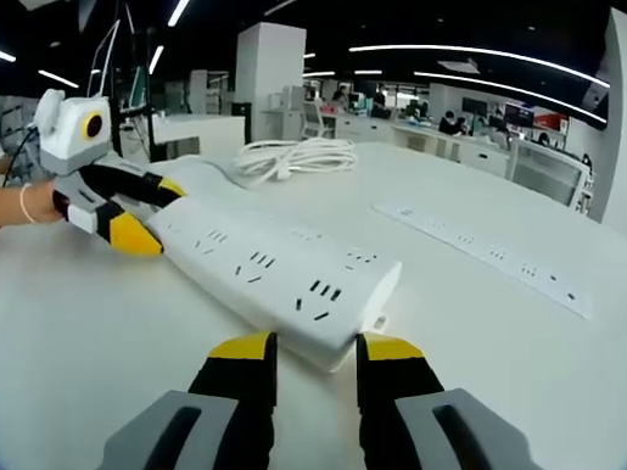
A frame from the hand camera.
farther from viewpoint pixel x=117, y=301 vs pixel x=266, y=22	Pixel x=266, y=22.
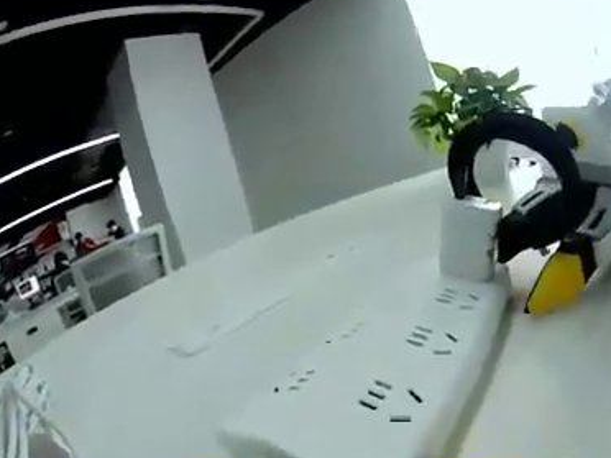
farther from viewpoint pixel x=76, y=361 vs pixel x=110, y=68	Pixel x=110, y=68.
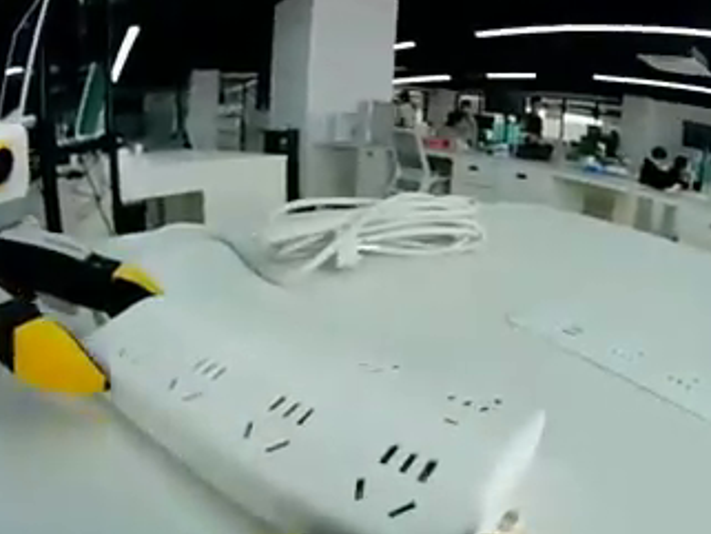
farther from viewpoint pixel x=384, y=25 vs pixel x=512, y=375	Pixel x=384, y=25.
